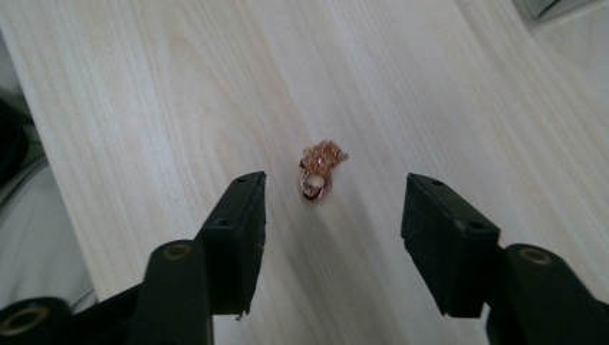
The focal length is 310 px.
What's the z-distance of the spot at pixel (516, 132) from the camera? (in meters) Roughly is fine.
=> 0.14m
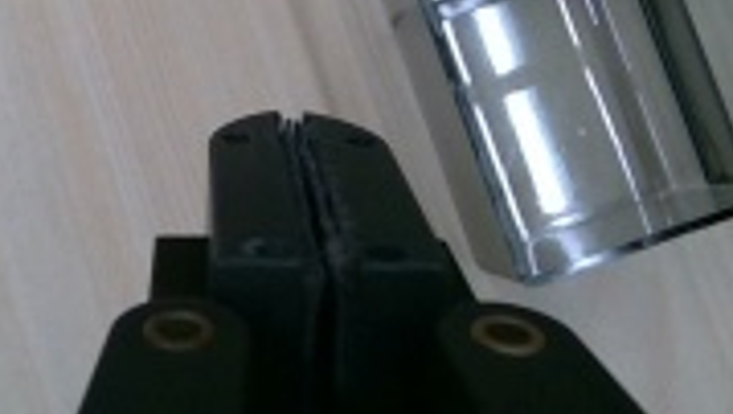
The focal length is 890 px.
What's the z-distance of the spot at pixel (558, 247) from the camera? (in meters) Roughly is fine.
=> 0.23m
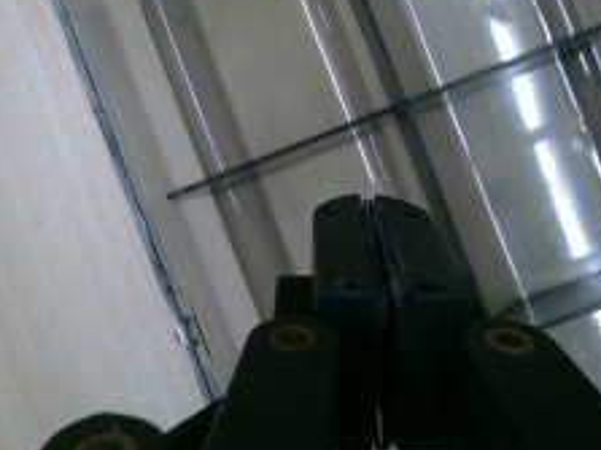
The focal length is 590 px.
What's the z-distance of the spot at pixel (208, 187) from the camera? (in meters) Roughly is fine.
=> 0.16m
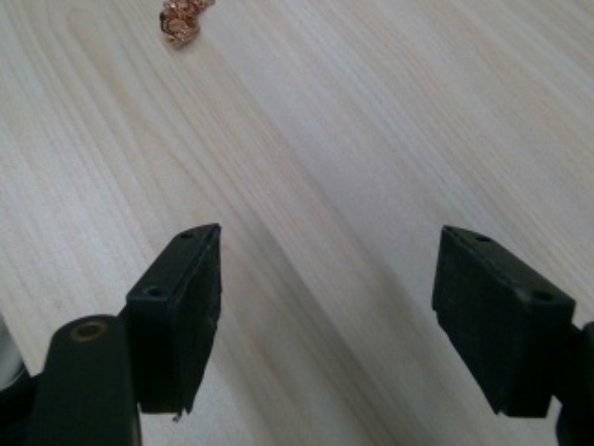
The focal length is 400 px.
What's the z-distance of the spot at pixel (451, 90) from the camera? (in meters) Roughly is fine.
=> 0.14m
